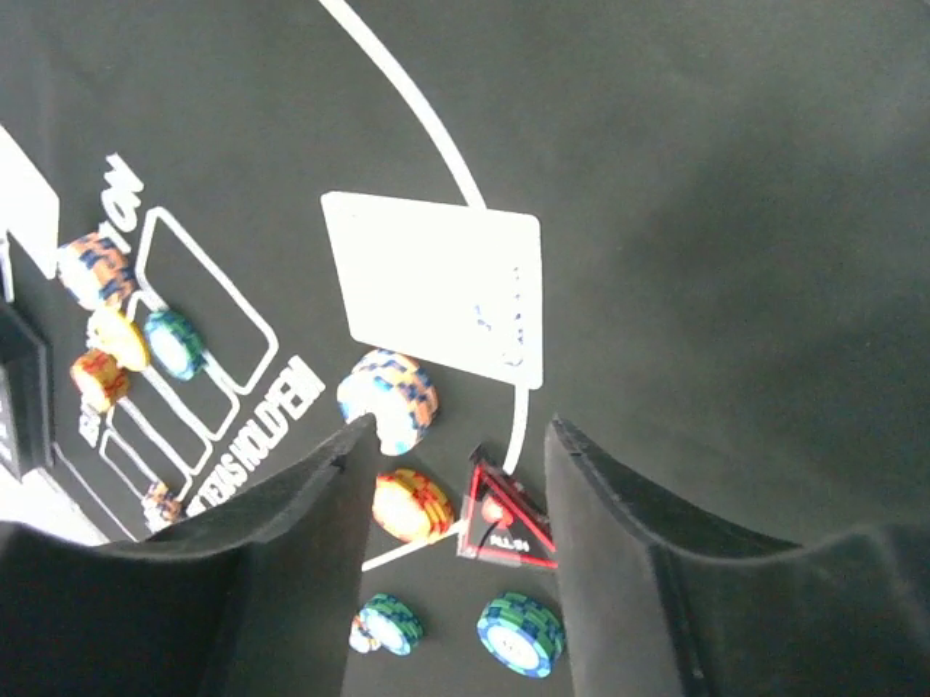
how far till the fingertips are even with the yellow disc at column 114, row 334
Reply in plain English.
In the gripper's forward direction, the gap from the tips to the yellow disc at column 114, row 334 measures 174 millimeters.

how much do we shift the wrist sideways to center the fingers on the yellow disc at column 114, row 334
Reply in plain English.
I need to move sideways to line up with the yellow disc at column 114, row 334, and the move is 235 millimeters to the left.

